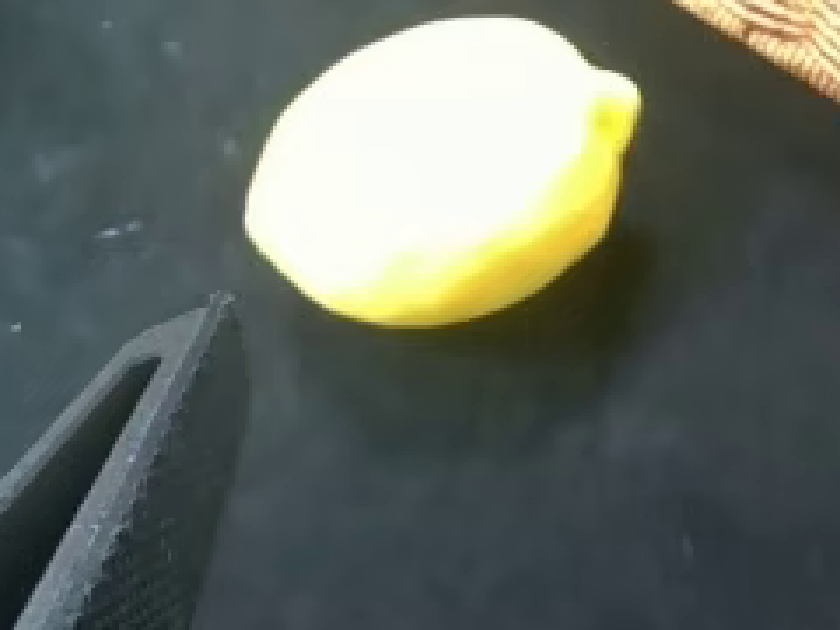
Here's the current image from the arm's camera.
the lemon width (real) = 8.0 cm
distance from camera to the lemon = 23.9 cm
